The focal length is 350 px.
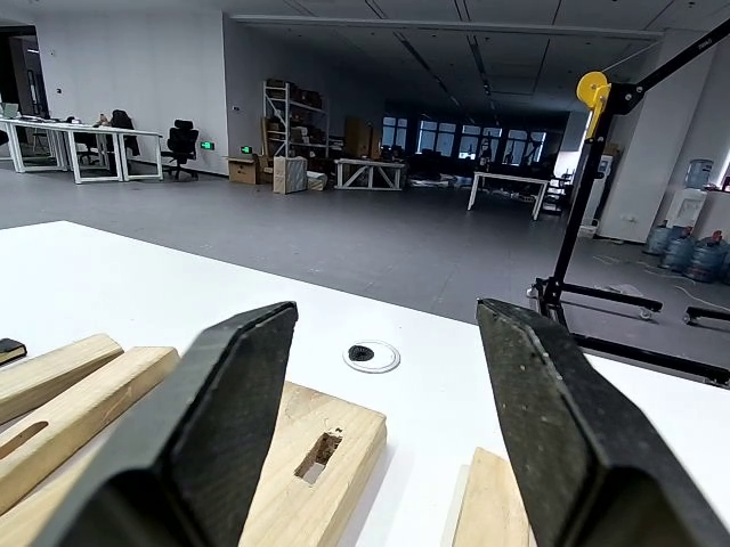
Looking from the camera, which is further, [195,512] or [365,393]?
[365,393]

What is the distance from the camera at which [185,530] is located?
5.5 centimetres

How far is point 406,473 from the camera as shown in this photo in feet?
0.77

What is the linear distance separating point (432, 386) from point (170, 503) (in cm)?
28.9

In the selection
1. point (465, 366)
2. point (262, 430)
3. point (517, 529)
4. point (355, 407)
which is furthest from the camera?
point (465, 366)

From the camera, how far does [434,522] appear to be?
0.20 m

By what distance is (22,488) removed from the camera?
0.18 m

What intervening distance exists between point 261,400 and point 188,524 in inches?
1.03

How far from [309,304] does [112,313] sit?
8.65 inches

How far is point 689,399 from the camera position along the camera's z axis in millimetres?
341

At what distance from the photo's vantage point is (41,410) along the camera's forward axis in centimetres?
22.3

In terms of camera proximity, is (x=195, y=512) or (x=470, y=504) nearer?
(x=195, y=512)

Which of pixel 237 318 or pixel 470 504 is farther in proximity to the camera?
pixel 470 504

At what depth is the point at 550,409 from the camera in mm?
61

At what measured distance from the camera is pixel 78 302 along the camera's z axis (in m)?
0.41

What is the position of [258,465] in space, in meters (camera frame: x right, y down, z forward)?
(-0.026, 0.039, 0.077)

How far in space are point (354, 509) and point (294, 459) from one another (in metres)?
0.05

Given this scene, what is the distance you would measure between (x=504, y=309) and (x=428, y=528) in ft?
0.58

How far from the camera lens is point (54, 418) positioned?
21.7 cm

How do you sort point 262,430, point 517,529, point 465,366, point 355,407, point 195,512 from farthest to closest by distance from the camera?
1. point 465,366
2. point 355,407
3. point 517,529
4. point 262,430
5. point 195,512

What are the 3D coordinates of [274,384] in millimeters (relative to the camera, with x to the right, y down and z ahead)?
(-26, 24, 86)

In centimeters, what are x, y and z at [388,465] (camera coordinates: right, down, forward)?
(0.8, 12.0, 23.8)
